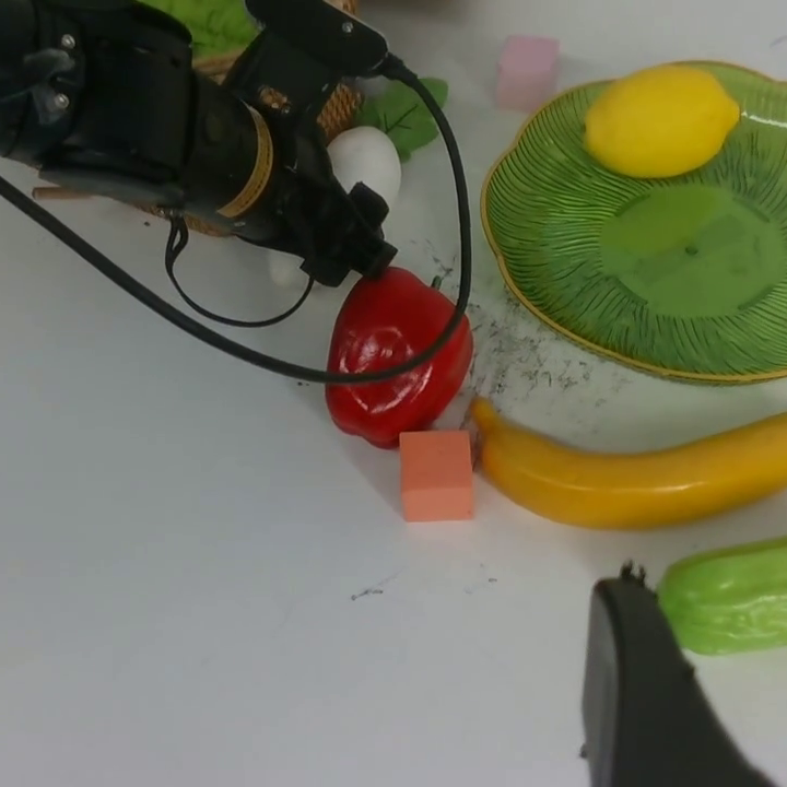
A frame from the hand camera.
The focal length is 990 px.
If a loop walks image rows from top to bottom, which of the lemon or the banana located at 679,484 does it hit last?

The banana.

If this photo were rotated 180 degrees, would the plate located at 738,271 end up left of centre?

Yes.

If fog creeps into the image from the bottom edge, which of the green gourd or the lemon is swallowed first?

The green gourd.

